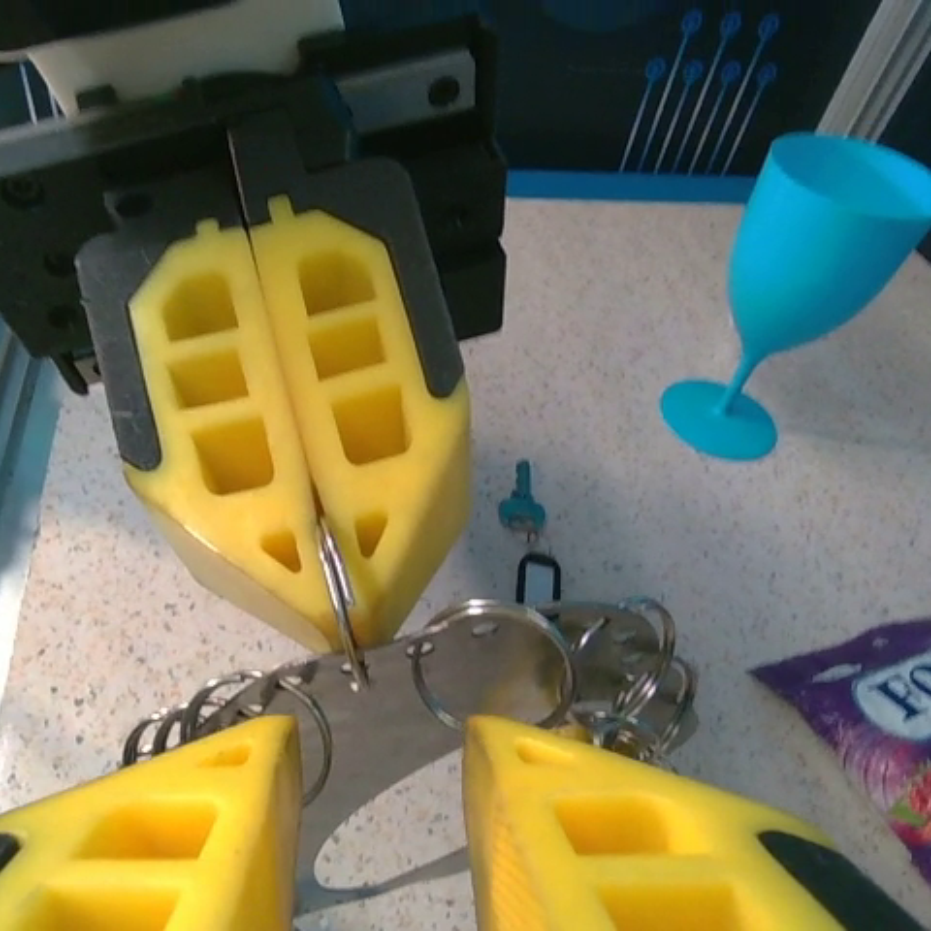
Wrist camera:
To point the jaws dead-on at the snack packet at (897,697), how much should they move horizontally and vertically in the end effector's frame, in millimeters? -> right 229 mm, then down 163 mm
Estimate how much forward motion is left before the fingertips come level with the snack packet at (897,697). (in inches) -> approx. 7.3 in
